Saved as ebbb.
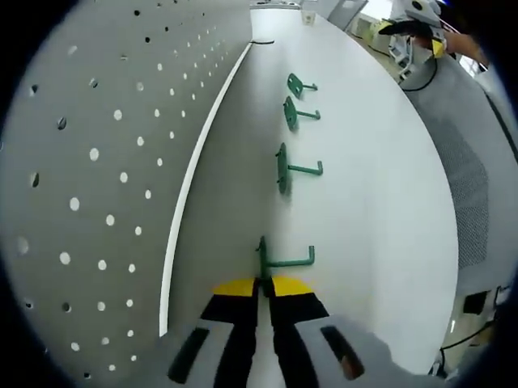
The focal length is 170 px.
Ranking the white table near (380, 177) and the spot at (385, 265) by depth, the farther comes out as the white table near (380, 177).
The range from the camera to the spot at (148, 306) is 90 mm.
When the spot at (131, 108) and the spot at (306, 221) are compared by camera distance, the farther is the spot at (306, 221).
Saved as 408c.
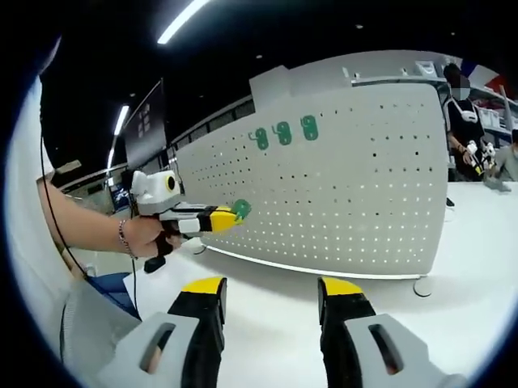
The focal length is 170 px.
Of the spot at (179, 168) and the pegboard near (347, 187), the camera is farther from the spot at (179, 168).
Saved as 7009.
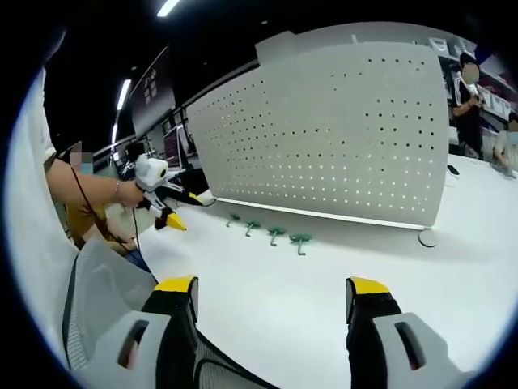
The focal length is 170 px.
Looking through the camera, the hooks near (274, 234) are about 381 mm away.
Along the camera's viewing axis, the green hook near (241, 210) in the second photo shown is 261 mm out.
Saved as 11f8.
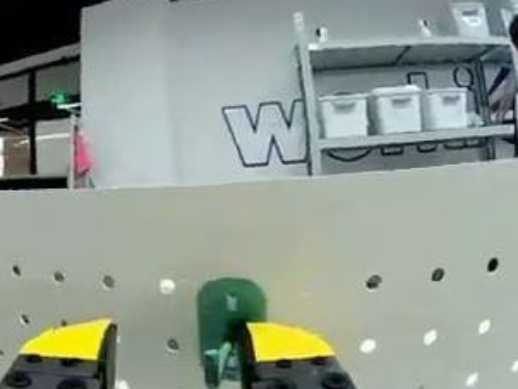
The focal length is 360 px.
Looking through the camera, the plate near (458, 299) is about 123 mm away.
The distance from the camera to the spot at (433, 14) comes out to 2453 mm.
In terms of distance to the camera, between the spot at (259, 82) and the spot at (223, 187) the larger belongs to the spot at (259, 82).
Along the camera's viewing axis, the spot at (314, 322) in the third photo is 184 mm out.
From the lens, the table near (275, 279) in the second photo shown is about 380 mm away.
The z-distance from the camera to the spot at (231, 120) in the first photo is 186 mm.
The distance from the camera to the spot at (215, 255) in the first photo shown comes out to 131 mm.
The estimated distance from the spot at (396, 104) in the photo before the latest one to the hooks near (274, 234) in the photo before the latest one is 366 mm.
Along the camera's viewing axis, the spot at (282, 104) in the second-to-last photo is 321 mm out.
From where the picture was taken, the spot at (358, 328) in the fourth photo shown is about 128 mm away.
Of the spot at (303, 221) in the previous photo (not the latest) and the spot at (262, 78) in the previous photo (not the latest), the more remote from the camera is the spot at (303, 221) in the previous photo (not the latest).
